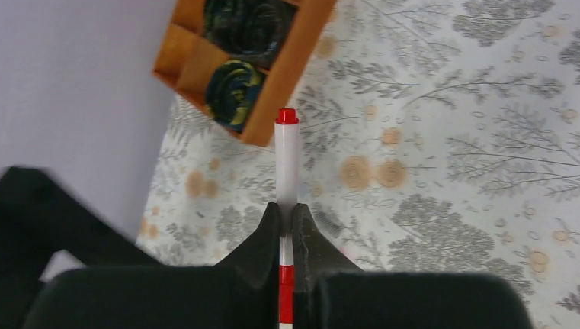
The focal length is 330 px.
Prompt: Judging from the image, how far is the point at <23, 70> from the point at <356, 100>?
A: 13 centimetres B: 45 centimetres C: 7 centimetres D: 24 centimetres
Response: B: 45 centimetres

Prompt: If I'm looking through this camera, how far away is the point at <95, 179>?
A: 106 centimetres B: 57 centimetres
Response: B: 57 centimetres

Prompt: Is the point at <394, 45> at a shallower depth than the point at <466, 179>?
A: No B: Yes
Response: A: No

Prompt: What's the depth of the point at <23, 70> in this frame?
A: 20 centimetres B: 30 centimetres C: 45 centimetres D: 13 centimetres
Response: C: 45 centimetres

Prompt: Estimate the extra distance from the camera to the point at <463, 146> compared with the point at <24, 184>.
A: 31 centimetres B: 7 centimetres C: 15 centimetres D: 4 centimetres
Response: C: 15 centimetres

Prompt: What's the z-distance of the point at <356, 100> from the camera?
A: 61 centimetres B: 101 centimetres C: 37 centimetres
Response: C: 37 centimetres

